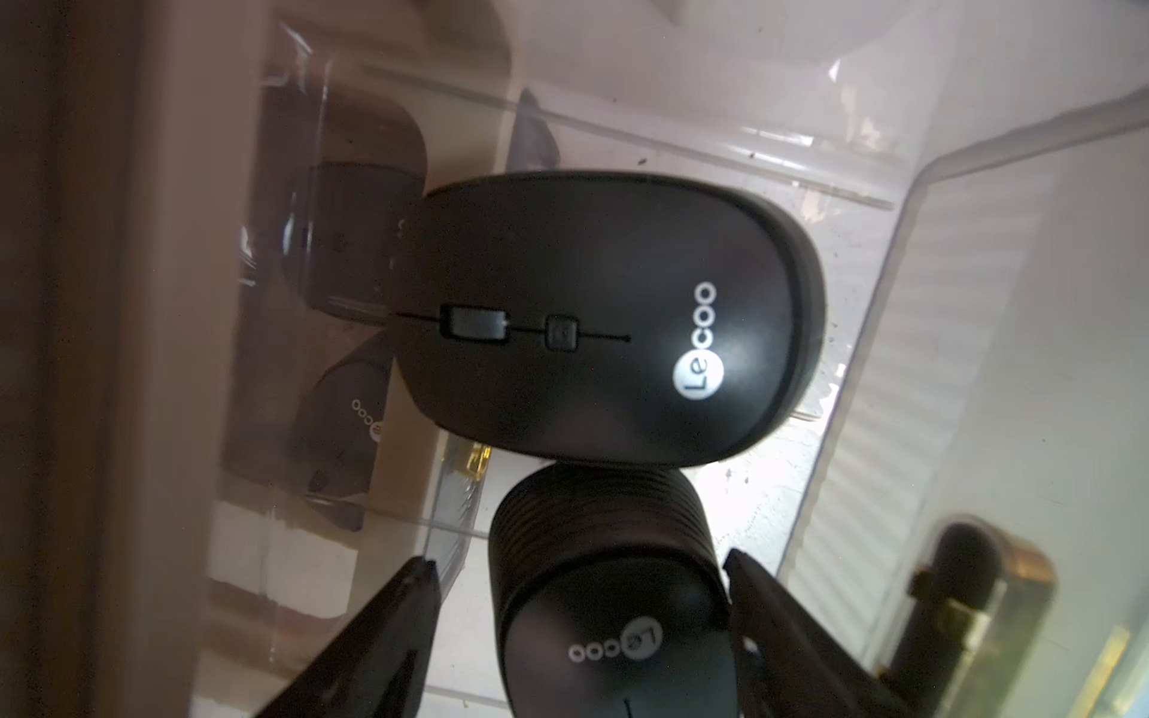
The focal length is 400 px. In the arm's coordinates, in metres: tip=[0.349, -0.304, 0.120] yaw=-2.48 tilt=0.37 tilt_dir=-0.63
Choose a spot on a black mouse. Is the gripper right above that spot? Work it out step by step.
Black mouse: at (609, 627)
Going straight down, the gripper lands at: (576, 579)
Error right in the picture ≈ 0.008 m
Error up in the picture ≈ -0.006 m
Picture right, in the arm's axes = (cos(yaw), sin(yaw)) = (cos(-2.48), sin(-2.48)) = (-0.789, -0.614)
Picture up, in the arm's axes = (-sin(yaw), cos(yaw)) = (0.614, -0.789)
Move = error right × picture right + error up × picture up = 0.008 × (-0.789, -0.614) + (-0.006) × (0.614, -0.789) = (-0.010, 0.000) m
Target = tip + move = (0.349, -0.304) + (-0.010, 0.000) = (0.339, -0.304) m
Length of the move = √((-0.010)² + 0.000²) = 0.010 m
Lined up (within 0.02 m)? 0.010 < 0.02, so yes
